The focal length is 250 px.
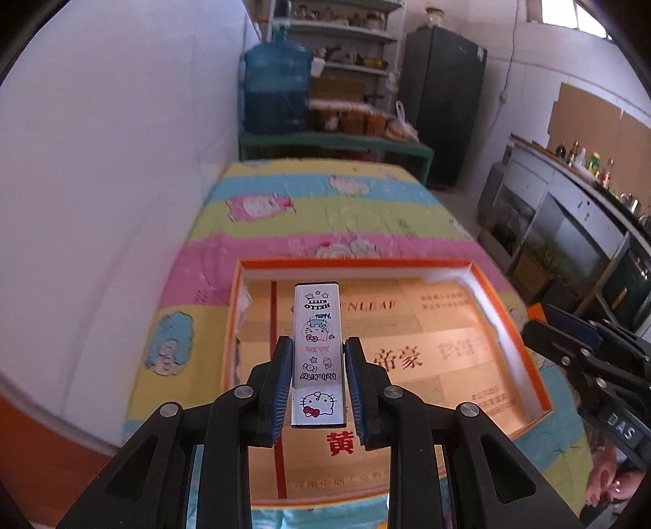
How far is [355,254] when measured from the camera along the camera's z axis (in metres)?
0.324

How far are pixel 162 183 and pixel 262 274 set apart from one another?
179mm

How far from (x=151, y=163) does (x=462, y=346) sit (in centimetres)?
40.2

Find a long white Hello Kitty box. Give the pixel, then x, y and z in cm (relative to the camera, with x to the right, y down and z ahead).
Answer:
[317,350], at (-0.1, 3.5, 11.8)

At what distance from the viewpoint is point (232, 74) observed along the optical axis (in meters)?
0.537

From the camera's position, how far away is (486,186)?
4.708 ft

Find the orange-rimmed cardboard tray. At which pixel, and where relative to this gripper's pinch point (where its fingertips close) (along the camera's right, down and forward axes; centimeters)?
(505, 319), offset (21.8, 1.4, 10.6)

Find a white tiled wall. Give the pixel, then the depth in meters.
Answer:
(122, 183), 0.168 meters

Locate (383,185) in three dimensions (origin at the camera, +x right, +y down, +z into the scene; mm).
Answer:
(143, -214, 535)

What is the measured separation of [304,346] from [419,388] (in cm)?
14.1

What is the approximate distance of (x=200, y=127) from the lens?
37.0 cm

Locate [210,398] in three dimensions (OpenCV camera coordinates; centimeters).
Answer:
(-9.2, 9.9, 17.7)

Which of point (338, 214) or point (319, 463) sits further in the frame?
point (338, 214)

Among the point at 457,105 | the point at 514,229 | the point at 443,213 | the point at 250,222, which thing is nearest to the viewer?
the point at 250,222

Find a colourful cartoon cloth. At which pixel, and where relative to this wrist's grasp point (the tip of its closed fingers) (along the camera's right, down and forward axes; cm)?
(326, 212), offset (0.9, -14.6, 28.1)

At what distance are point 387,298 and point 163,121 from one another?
14.08 inches

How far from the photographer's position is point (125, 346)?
0.172 meters

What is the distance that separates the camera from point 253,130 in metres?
0.823

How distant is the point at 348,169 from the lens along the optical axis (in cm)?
59.0

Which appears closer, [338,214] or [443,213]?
[338,214]

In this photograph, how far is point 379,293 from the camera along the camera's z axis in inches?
11.05
